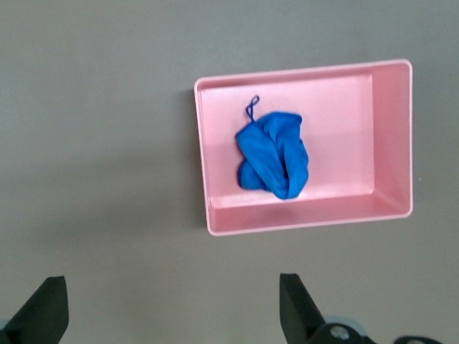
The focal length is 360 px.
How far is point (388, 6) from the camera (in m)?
0.595
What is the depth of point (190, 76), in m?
0.612
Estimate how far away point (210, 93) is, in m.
0.617
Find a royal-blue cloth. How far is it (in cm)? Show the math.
Pixel: (274, 166)
Edge pixels: (239, 147), (304, 147)
Size in pixels = 304 - 239 = 65 px
Actual size ~ 11.0 cm
Depth = focal length * actual size / size in pixels = 360 * 11.0 / 65 = 60.9 cm
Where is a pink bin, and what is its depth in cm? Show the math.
Pixel: (355, 107)
Edge pixels: (201, 157), (410, 137)
Size in pixels = sqrt((410 - 201)**2 + (157 - 137)**2) = 210 px
Actual size ~ 33.3 cm
Depth = focal length * actual size / size in pixels = 360 * 33.3 / 210 = 57.1 cm
